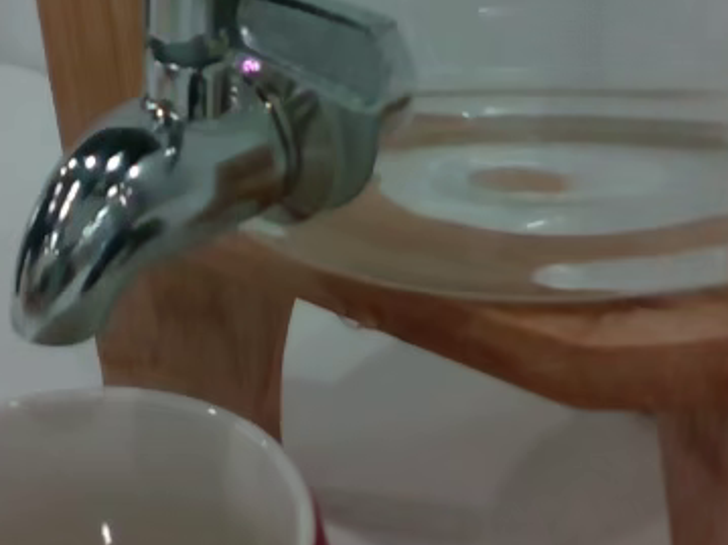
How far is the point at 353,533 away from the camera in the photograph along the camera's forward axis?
0.326m

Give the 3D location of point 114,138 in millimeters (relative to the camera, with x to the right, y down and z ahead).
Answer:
(-38, -21, 186)

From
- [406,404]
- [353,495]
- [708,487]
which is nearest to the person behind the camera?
[708,487]

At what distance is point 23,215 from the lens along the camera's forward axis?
51.3 centimetres

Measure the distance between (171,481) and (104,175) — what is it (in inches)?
2.32

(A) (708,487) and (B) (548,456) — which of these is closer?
(A) (708,487)

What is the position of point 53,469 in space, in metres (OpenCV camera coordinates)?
(-0.054, 0.034, 0.213)

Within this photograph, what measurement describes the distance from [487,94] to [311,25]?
0.465 ft

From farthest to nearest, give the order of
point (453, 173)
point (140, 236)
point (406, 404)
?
point (406, 404)
point (453, 173)
point (140, 236)

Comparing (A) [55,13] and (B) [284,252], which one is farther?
(A) [55,13]

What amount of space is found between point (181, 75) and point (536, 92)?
0.125 metres

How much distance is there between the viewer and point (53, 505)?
0.213 m

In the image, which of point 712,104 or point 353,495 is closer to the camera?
point 712,104

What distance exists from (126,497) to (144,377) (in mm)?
105

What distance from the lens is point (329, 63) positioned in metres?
0.151

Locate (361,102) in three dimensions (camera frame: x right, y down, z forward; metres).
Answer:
(0.000, -0.020, 0.146)

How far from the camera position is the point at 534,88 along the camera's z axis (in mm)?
289

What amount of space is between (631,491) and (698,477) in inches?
4.57

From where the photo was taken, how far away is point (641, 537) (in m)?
0.324

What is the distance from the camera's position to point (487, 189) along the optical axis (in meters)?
0.249

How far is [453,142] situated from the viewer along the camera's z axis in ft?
0.894

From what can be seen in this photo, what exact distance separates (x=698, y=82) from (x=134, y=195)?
0.147m

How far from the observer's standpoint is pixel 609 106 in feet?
0.909
